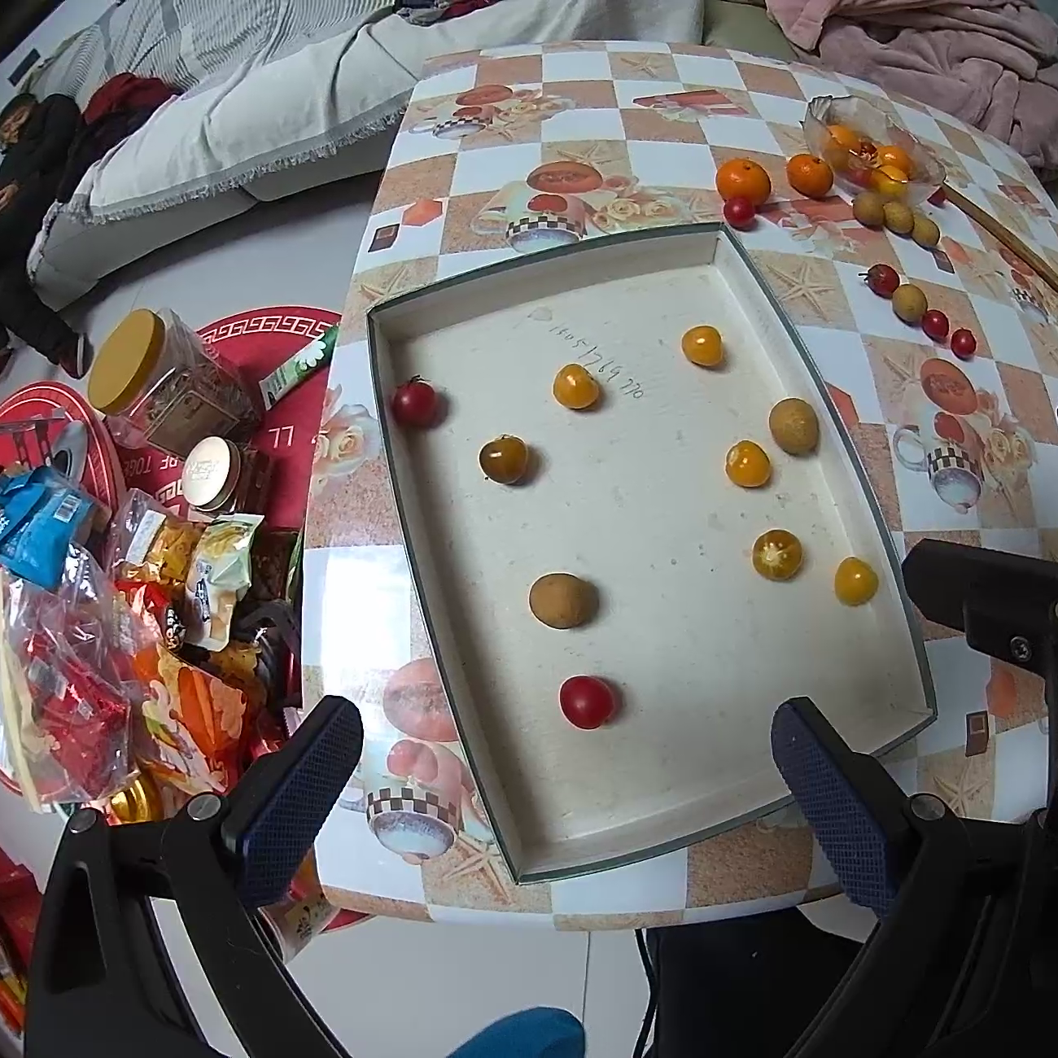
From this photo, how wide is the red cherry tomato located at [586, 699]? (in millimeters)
23 millimeters
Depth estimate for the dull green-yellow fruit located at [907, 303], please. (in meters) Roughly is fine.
Roughly 0.24 meters from the viewpoint.
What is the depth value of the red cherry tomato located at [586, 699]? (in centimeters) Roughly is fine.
That's 20 centimeters.
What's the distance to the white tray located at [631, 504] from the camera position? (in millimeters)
About 236 millimeters.
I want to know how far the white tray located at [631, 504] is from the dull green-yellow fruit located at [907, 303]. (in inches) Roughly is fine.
I get 9 inches.
